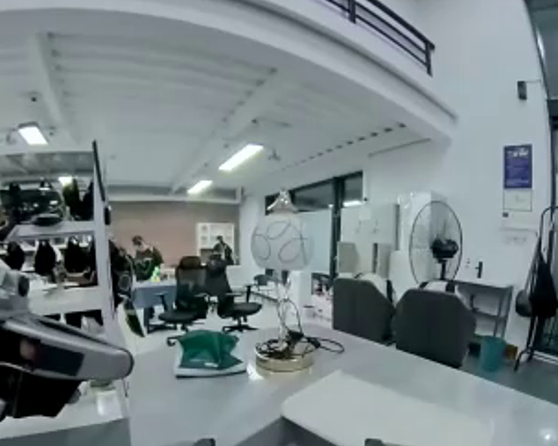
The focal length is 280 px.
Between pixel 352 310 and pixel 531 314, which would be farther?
pixel 531 314

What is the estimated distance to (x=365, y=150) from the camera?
404.2 centimetres

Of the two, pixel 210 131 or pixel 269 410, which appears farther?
pixel 210 131

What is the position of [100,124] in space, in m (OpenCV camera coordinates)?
(-2.146, -1.305, 3.214)

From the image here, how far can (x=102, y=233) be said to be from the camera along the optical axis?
4.477ft

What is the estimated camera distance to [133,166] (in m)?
4.718

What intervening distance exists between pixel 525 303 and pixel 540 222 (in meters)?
0.795

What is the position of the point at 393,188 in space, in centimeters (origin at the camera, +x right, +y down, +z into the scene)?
(149.8, -49.9, 364.4)

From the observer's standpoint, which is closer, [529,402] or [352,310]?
[529,402]

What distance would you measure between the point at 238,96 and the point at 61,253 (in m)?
2.215

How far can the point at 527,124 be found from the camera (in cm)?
229.3

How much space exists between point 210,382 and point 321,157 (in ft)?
15.371

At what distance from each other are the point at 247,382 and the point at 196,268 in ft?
10.839

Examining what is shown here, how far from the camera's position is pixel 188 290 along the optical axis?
3.395 metres

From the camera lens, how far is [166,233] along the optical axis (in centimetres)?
540.2

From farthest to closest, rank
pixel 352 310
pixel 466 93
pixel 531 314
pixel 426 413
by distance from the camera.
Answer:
pixel 466 93 > pixel 531 314 > pixel 352 310 > pixel 426 413

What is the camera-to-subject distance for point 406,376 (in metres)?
0.511

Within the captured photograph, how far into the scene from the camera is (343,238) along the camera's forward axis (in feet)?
12.441

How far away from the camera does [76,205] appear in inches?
69.23

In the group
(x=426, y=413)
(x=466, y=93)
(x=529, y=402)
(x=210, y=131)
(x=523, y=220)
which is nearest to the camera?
(x=426, y=413)

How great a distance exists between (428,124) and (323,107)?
1140 millimetres

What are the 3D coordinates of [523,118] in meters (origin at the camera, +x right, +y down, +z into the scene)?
(2.396, -1.220, 2.328)

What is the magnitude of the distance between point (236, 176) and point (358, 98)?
3101mm
